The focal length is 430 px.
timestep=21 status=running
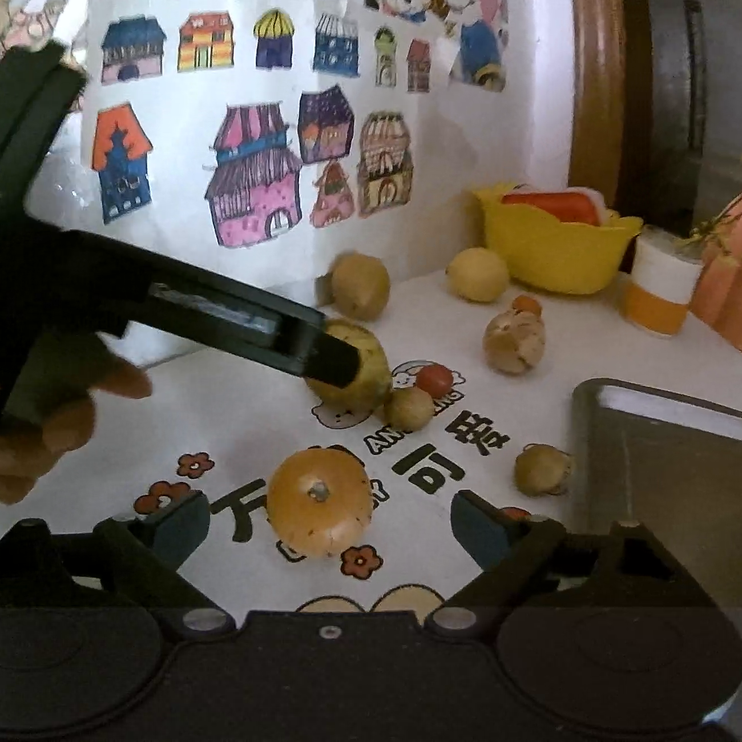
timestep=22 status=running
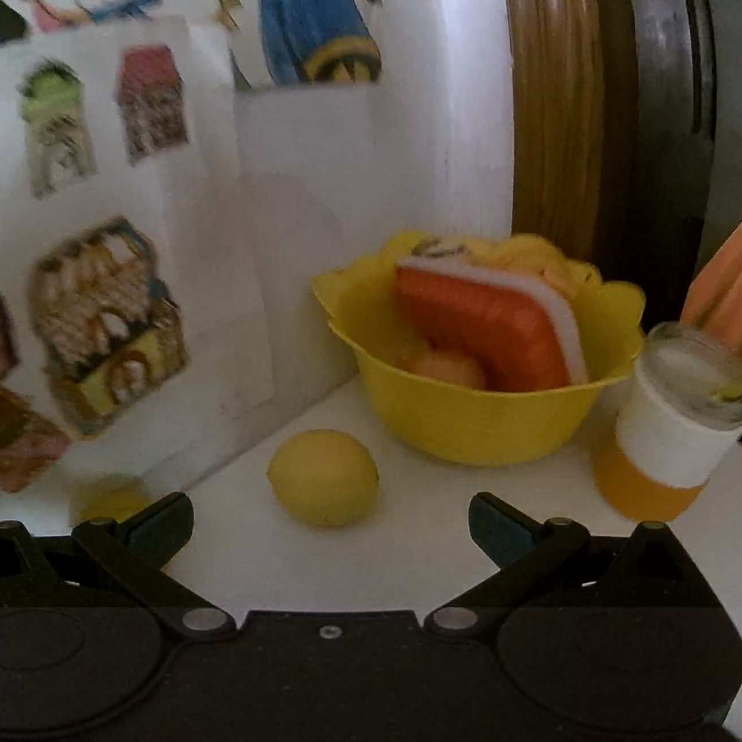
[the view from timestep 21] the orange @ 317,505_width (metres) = 0.046
